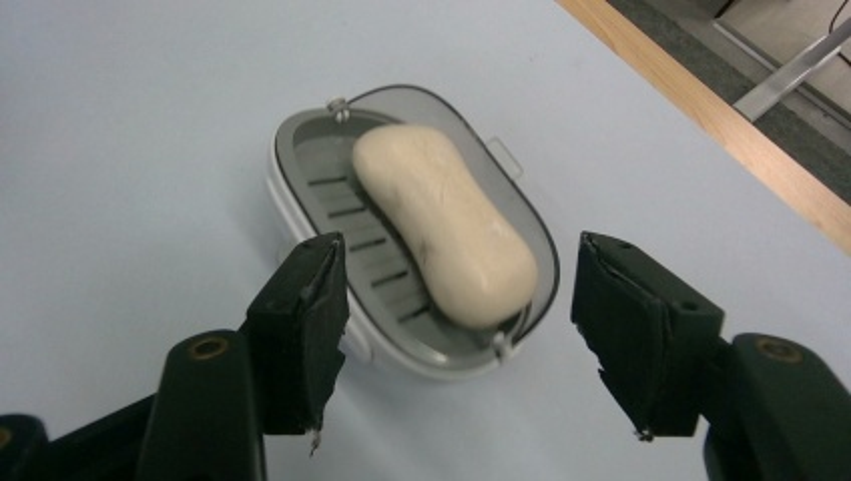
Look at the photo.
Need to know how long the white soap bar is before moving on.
Maybe 0.088 meters.
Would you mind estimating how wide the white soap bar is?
I'd estimate 0.035 meters.
